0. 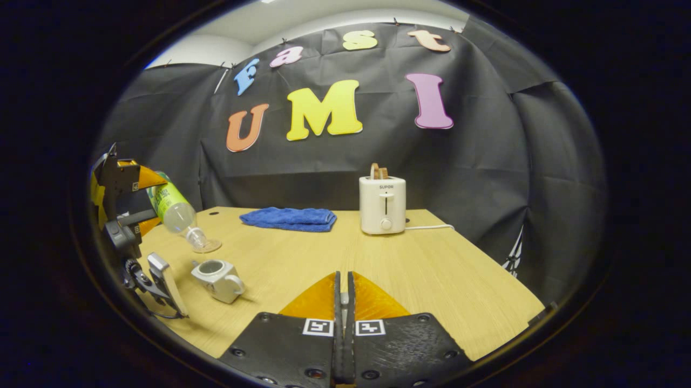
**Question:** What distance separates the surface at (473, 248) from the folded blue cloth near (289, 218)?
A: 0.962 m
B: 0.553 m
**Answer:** B

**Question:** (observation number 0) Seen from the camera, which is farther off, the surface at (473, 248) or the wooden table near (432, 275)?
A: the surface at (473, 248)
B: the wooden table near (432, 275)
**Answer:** A

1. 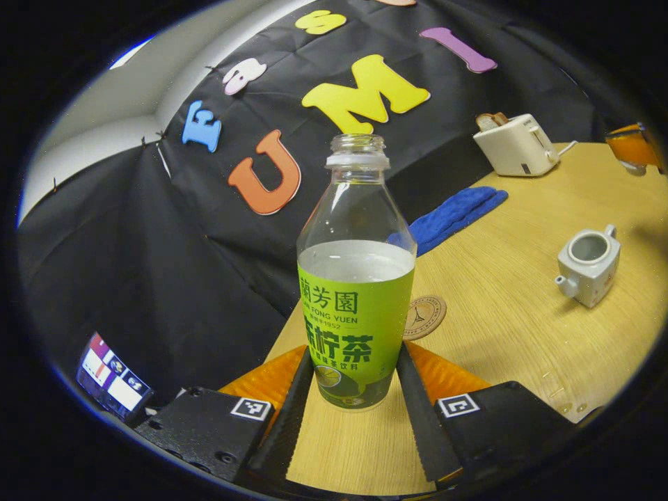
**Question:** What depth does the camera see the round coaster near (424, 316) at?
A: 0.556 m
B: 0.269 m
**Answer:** B

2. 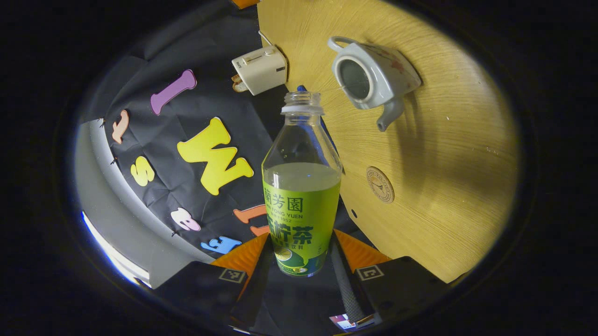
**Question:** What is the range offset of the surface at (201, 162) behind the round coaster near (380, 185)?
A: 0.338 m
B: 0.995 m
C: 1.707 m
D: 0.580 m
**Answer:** A

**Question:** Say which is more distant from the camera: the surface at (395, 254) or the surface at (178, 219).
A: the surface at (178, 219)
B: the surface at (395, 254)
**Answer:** A

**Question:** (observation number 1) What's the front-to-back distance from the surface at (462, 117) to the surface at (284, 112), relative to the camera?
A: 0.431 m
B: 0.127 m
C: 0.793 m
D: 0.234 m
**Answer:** B

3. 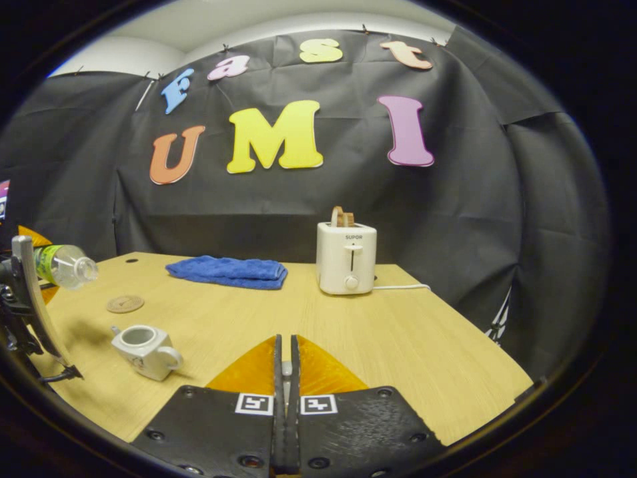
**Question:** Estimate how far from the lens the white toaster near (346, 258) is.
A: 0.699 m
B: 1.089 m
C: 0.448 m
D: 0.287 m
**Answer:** C

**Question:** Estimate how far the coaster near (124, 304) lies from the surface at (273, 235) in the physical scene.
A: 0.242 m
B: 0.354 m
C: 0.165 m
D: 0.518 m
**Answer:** D

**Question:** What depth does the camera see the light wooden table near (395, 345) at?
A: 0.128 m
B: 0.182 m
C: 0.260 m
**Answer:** C

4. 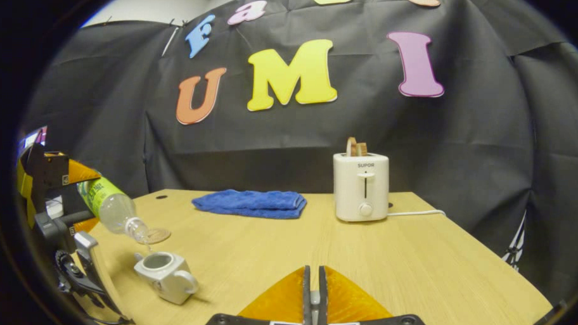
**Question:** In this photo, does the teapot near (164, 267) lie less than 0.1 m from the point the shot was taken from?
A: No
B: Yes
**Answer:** A

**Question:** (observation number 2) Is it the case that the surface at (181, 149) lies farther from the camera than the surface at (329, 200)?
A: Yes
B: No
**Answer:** A

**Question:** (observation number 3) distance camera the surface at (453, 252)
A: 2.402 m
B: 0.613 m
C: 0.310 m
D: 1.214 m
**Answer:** B

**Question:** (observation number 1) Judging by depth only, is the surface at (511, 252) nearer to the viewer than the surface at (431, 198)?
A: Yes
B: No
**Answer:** A

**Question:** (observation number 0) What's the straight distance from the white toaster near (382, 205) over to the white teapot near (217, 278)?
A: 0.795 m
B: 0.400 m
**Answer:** B

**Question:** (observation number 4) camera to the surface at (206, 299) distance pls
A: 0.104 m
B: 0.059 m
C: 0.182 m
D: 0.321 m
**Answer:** C

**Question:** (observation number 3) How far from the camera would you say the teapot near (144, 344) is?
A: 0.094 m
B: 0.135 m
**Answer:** B

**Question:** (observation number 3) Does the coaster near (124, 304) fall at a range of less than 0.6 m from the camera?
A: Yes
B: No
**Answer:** A

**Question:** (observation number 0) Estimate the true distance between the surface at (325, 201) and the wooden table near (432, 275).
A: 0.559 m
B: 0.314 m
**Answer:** A

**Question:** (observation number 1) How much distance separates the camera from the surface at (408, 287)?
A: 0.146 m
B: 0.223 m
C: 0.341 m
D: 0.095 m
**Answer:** D

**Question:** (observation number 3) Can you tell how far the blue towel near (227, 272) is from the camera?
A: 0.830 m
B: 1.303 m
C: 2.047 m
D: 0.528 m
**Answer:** D

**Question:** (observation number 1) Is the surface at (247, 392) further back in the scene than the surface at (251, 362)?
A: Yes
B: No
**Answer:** B

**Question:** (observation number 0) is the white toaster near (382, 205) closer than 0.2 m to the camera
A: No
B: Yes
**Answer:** A

